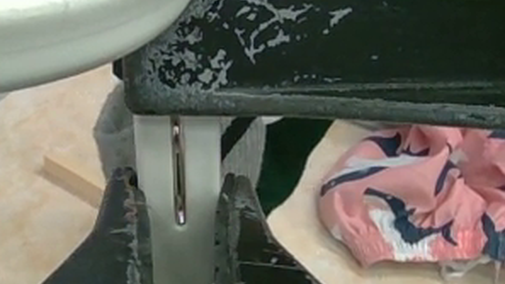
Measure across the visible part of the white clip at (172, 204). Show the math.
Physical size ≈ 1.2 cm
Edge pixels: (147, 204), (216, 204)
Size in pixels = 216 - 147 = 69 px
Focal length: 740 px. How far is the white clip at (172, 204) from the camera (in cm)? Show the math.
Depth = focal length · physical size / size in pixels = 740 · 1.2 / 69 = 12.9 cm
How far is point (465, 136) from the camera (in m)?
0.678
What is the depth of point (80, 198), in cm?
69.9
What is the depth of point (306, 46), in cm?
11.7
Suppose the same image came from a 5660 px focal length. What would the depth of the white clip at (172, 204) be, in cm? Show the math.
Depth = focal length · physical size / size in pixels = 5660 · 1.2 / 69 = 98.4 cm
